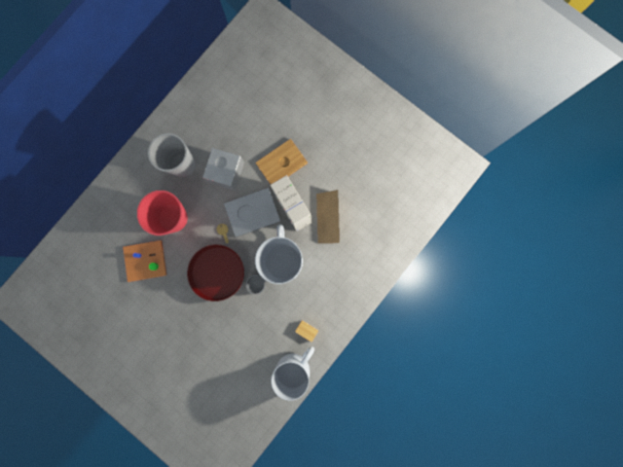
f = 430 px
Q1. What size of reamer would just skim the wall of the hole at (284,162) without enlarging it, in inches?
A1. approx. 0.9 in

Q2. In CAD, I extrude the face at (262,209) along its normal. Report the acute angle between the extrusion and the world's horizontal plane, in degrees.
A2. approx. 90°

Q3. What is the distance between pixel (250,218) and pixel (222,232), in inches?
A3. approx. 2.6 in

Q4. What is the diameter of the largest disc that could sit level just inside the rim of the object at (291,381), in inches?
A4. approx. 2.7 in

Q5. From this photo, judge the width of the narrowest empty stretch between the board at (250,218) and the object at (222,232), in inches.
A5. approx. 0.4 in

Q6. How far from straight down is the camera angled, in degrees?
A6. approx. 5°

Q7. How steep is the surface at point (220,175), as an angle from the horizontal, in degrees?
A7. approx. 0°

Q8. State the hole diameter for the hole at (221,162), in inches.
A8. approx. 0.9 in

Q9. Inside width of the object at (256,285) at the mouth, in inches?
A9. approx. 1.4 in

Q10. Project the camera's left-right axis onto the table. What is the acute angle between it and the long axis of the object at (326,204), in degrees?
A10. approx. 89°

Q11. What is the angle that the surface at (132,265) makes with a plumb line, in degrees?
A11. approx. 90°

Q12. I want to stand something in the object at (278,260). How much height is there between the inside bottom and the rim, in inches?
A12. approx. 4.2 in

